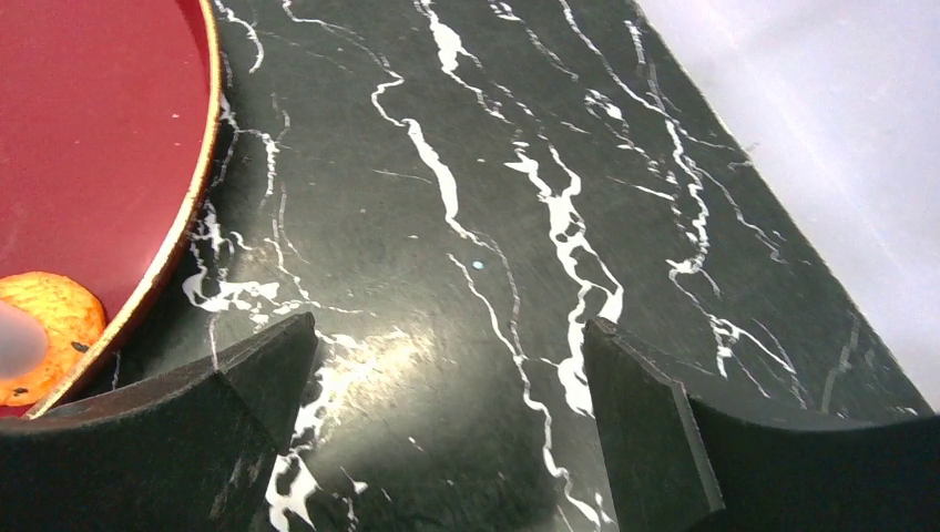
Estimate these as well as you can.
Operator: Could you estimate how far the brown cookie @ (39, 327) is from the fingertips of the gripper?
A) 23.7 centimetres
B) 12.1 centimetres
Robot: B
